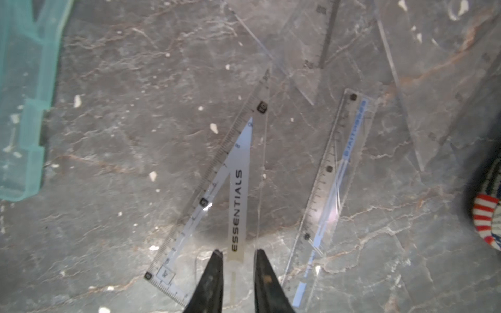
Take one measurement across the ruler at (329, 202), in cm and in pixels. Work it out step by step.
Physical size ~ 2.7 cm
Edge pixels: (309, 196), (342, 207)
Size in the image = sqrt((342 - 309)**2 + (207 - 196)**2) = 35 px
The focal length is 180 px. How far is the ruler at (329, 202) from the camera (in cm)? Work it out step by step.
Depth = focal length * physical size / size in the image = 180 * 2.7 / 35 = 13.9 cm
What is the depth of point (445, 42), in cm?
12.8
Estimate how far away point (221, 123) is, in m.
0.118
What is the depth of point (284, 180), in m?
0.127
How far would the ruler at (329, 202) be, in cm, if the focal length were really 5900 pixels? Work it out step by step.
Depth = focal length * physical size / size in the image = 5900 * 2.7 / 35 = 455.1 cm
